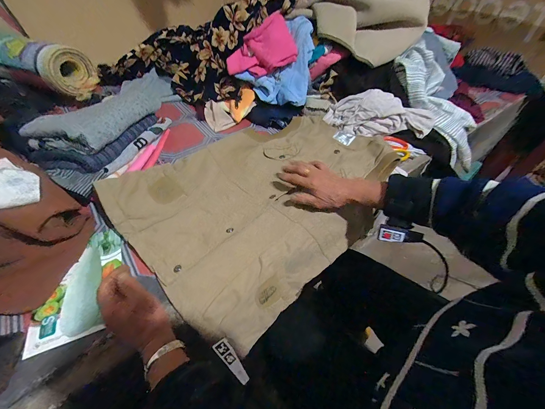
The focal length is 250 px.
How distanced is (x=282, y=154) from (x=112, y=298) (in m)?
0.482

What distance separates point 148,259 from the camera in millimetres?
443

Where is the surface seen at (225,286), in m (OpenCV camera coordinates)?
(-0.080, 0.138, 0.415)

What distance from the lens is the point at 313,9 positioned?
757mm

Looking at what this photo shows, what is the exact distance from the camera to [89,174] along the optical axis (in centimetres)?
52.9

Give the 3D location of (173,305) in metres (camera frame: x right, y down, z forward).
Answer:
(-0.158, 0.160, 0.392)

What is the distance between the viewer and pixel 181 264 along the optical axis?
0.436 m

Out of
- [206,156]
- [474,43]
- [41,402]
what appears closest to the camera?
[41,402]

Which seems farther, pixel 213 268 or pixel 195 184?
pixel 195 184

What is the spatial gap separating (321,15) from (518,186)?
1.339 m

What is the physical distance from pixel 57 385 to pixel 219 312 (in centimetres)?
22.3

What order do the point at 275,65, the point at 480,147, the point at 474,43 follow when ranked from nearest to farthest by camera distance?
the point at 275,65
the point at 474,43
the point at 480,147

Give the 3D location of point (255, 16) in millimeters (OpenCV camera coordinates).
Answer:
(-53, -585, 765)

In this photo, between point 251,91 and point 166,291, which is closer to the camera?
point 166,291

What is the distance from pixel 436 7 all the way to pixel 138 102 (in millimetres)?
1509

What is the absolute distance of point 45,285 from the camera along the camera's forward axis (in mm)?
567

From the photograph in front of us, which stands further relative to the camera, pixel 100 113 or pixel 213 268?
pixel 100 113

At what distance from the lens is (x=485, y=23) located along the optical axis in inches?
39.72

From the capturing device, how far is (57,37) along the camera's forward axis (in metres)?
1.184

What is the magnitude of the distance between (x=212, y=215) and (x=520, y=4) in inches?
57.68

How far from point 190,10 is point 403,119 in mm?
1418

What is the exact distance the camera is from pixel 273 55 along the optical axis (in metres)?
0.729

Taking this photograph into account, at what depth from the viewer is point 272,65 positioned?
737 mm
